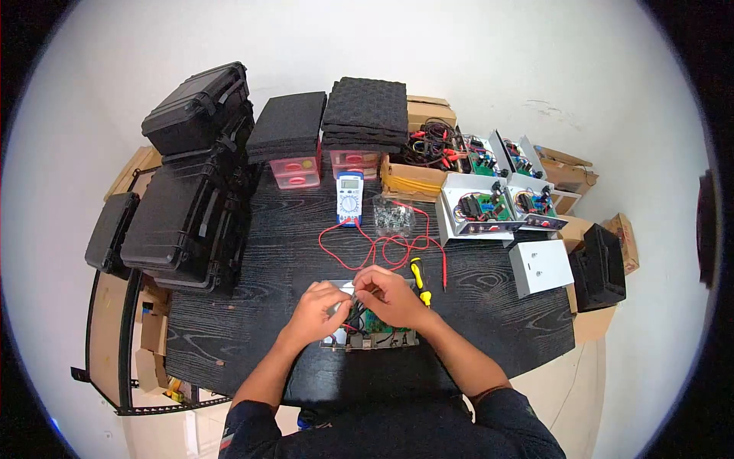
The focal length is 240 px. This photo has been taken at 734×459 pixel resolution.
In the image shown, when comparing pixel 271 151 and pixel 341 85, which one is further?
pixel 341 85

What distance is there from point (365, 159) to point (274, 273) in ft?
1.28

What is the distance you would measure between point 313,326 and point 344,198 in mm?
332

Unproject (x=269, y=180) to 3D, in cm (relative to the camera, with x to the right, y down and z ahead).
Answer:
(-28.9, -15.8, 71.8)

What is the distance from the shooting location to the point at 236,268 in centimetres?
54.2

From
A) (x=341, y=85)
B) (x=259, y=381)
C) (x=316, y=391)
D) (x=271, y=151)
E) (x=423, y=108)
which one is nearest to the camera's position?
(x=259, y=381)

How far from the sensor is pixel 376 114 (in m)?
0.51

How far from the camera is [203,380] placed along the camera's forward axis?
1.344 ft

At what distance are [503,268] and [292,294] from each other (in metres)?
0.56

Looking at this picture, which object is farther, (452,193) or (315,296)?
(452,193)

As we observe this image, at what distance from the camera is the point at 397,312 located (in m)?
0.37

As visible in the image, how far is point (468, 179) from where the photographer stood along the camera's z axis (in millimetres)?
582

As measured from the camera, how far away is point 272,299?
524 millimetres

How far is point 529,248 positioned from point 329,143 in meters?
0.60

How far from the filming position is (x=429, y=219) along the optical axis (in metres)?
0.62

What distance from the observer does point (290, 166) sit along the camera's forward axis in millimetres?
629

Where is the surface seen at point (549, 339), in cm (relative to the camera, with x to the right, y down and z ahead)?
(54.0, 30.9, 43.4)

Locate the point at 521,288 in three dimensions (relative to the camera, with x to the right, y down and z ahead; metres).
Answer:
(0.435, 0.157, 0.498)

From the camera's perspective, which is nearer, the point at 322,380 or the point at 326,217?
the point at 322,380

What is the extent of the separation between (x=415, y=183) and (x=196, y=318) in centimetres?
69.5

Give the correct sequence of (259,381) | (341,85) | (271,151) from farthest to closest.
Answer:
(341,85), (271,151), (259,381)

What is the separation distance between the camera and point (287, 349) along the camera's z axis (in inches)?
14.11

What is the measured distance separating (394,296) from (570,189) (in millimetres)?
1820
